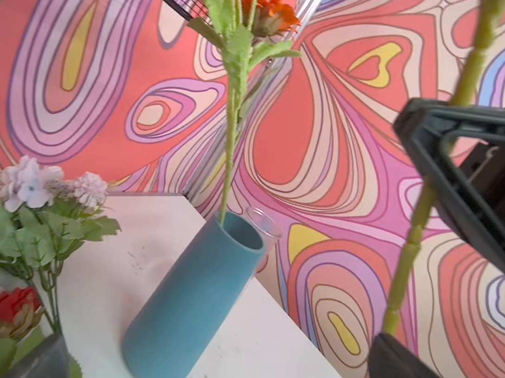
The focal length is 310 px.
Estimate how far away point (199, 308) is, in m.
0.345
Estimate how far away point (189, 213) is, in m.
0.817
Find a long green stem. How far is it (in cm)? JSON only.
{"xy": [488, 9], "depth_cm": 11.8}
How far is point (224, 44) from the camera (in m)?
0.278
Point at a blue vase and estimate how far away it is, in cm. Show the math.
Location: (176, 323)
Edge pixels: (162, 280), (223, 320)
Apparent size = sqrt((223 - 162)^2 + (320 - 280)^2) = 73 px
True size ≈ 8.3 cm
Distance from the camera = focal length * true size / apparent size = 310 * 8.3 / 73 = 35.2 cm
